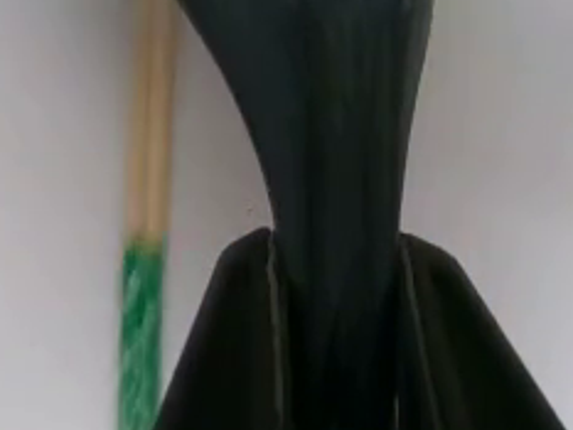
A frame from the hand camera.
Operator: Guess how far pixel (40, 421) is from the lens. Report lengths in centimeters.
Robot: 26.4 cm.
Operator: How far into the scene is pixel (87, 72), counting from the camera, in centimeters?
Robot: 25.2 cm.
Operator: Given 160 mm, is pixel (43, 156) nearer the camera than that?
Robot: No.
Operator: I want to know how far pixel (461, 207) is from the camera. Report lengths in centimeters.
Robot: 26.3 cm.
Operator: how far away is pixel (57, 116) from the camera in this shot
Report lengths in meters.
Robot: 0.254 m.
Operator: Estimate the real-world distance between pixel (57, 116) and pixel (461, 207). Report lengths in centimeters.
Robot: 13.2 cm.
